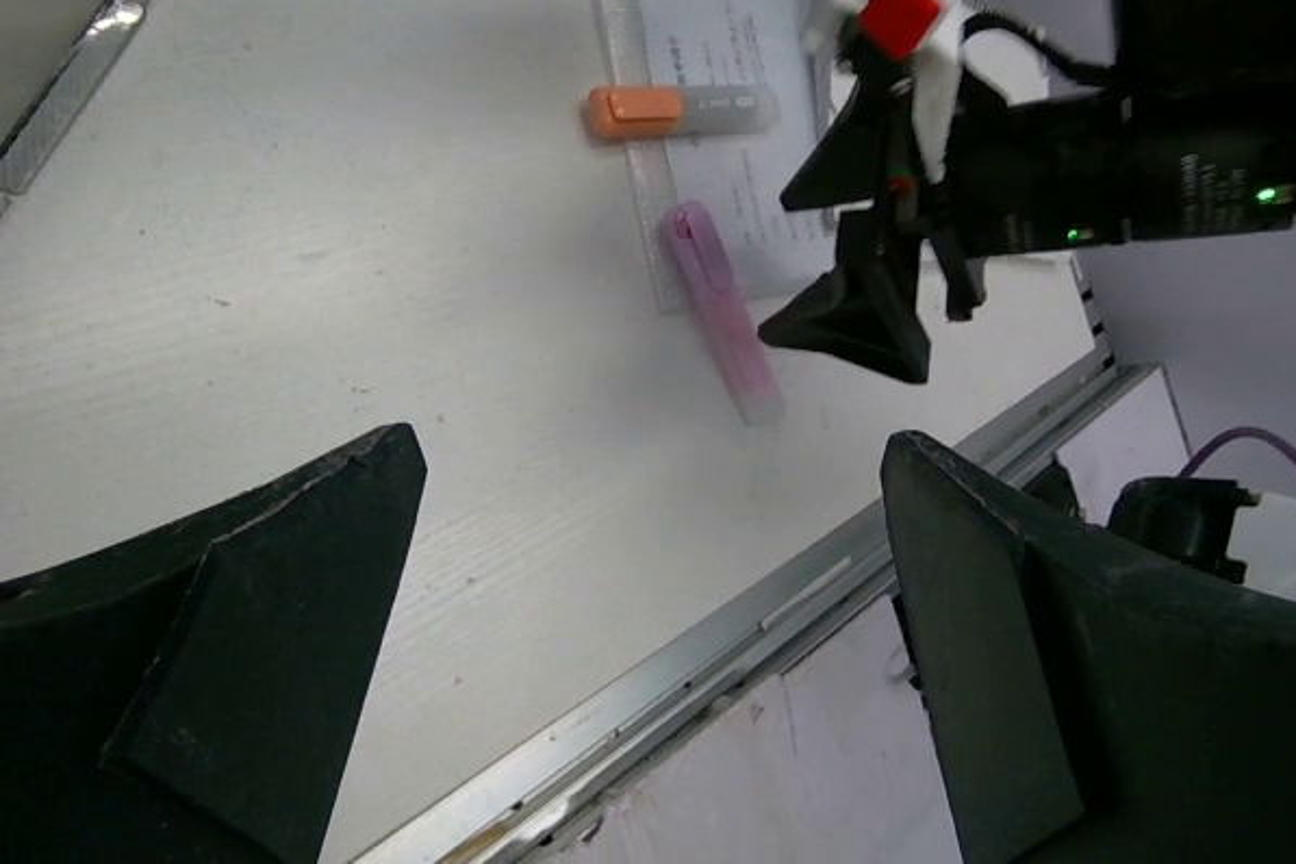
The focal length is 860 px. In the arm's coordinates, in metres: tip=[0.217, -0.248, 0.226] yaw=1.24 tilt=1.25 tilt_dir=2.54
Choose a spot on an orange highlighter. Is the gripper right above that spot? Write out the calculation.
Orange highlighter: at (624, 113)
Where the gripper would land: (306, 513)
Error right in the image ≈ 0.110 m
Error up in the image ≈ 0.187 m
Image right, in the arm's axes = (cos(yaw), sin(yaw)) = (cos(1.24), sin(1.24)) = (0.325, 0.946)
Image up, in the arm's axes = (-sin(yaw), cos(yaw)) = (-0.946, 0.325)
Move = error right × image right + error up × image up = 0.110 × (0.325, 0.946) + 0.187 × (-0.946, 0.325) = (-0.141, 0.165) m
New position = tip + move = (0.217, -0.248) + (-0.141, 0.165) = (0.076, -0.083) m
Length of the move = √((-0.141)² + 0.165²) = 0.217 m
Lined up (within 0.02 m)? 0.217 ≥ 0.02, so no
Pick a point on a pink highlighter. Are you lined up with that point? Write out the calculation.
Pink highlighter: at (687, 229)
Where the gripper would land: (306, 513)
Error right in the image ≈ 0.151 m
Error up in the image ≈ 0.141 m
Image right, in the arm's axes = (cos(yaw), sin(yaw)) = (cos(1.24), sin(1.24)) = (0.325, 0.946)
Image up, in the arm's axes = (-sin(yaw), cos(yaw)) = (-0.946, 0.325)
Move = error right × image right + error up × image up = 0.151 × (0.325, 0.946) + 0.141 × (-0.946, 0.325) = (-0.084, 0.189) m
New position = tip + move = (0.217, -0.248) + (-0.084, 0.189) = (0.133, -0.059) m
Length of the move = √((-0.084)² + 0.189²) = 0.207 m
Lined up (within 0.02 m)? 0.207 ≥ 0.02, so no
